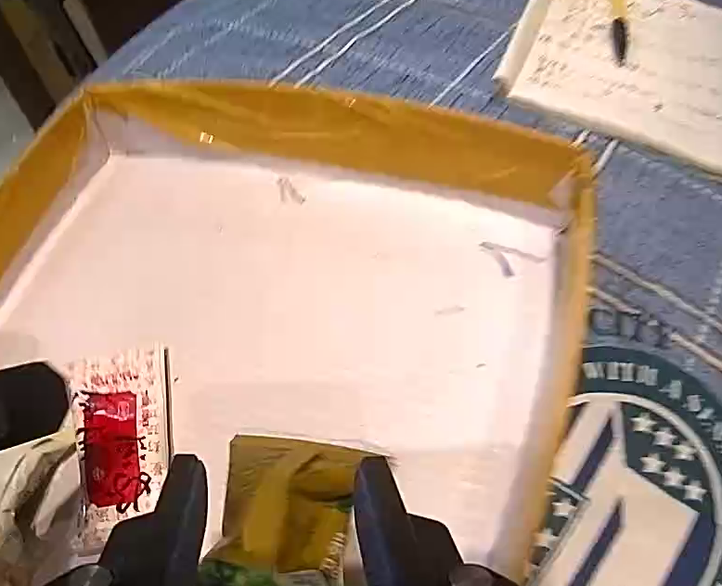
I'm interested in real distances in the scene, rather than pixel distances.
[INFO] distance from point (x=446, y=1) to point (x=361, y=6): 5.4 cm
[INFO] point (x=34, y=284) depth: 22.4 cm
[INFO] point (x=707, y=352) depth: 18.2 cm
[INFO] depth of point (x=547, y=14): 30.5 cm
[INFO] point (x=361, y=6) distance from lens: 33.4 cm
